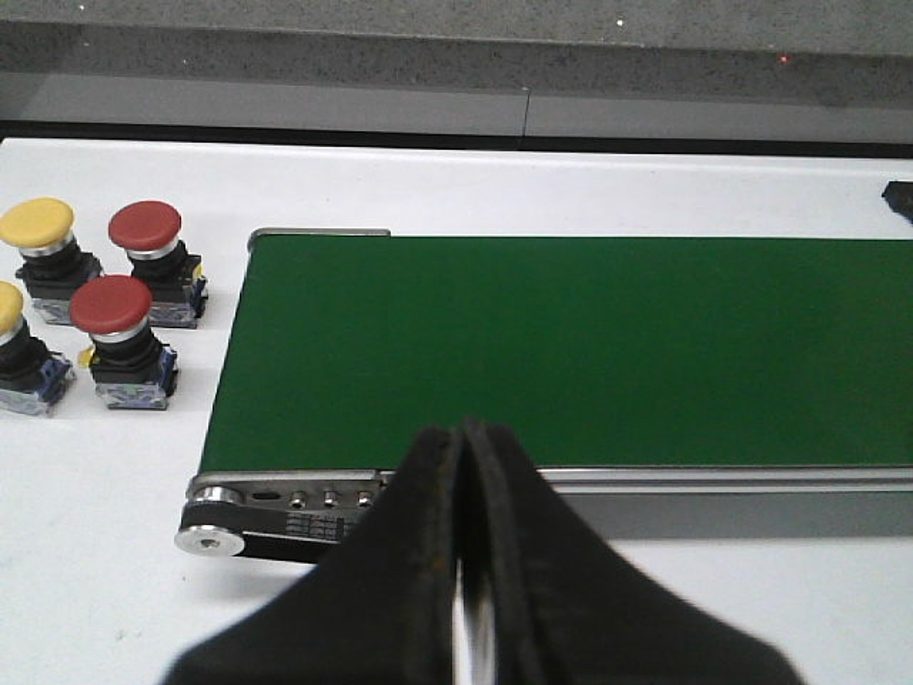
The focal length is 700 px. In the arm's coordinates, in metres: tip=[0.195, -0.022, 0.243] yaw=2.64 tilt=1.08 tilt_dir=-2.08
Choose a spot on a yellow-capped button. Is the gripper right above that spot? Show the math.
Yellow-capped button: pixel (39, 239)
Spot straight below the gripper: below the picture
Offset right in the picture ~ -0.216 m
Offset up in the picture ~ 0.228 m
Picture right, in the arm's axes = (cos(yaw), sin(yaw)) = (cos(2.64), sin(2.64)) = (-0.877, 0.481)
Picture up, in the arm's axes = (-sin(yaw), cos(yaw)) = (-0.481, -0.877)
Move = offset right * picture right + offset up * picture up = -0.216 * (-0.877, 0.481) + 0.228 * (-0.481, -0.877) = (0.080, -0.304) m
Goal = tip + move = (0.195, -0.022) + (0.080, -0.304) = (0.275, -0.326) m
Length of the move = sqrt(0.080**2 + (-0.304)**2) = 0.314 m
Lined up (within 0.02 m)? 0.314 >= 0.02, so no
